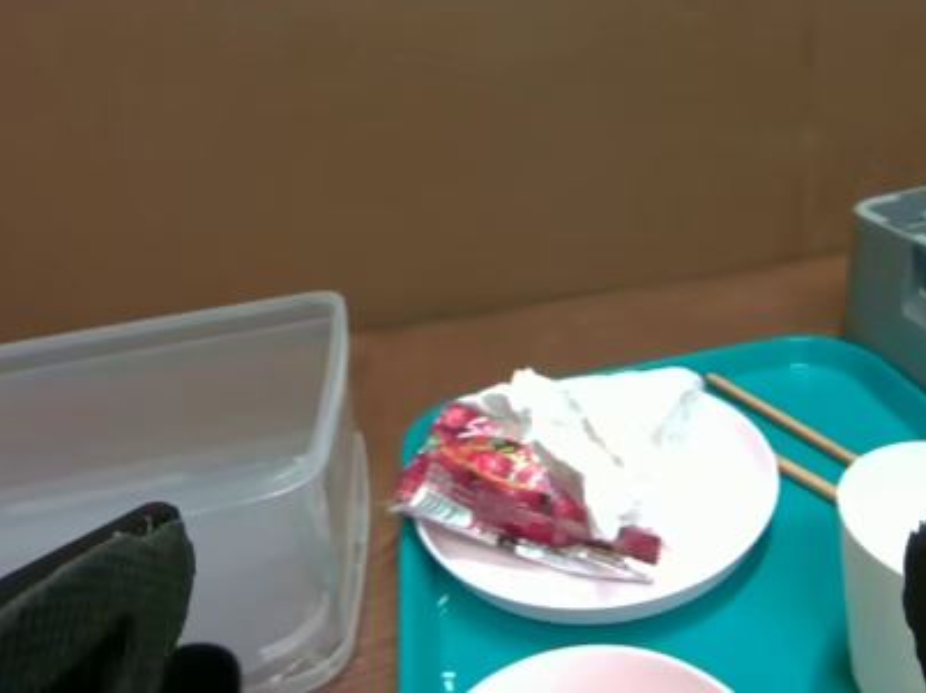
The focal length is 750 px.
1. Which way is the small white cup at (911, 482) from the fingertips, left or right, and how far, in cm?
13 to the right
2. gripper to the plate at (712, 505): go left or go right?
right
3. gripper has to go left to reach the red wrapper at (475, 473)?
Yes
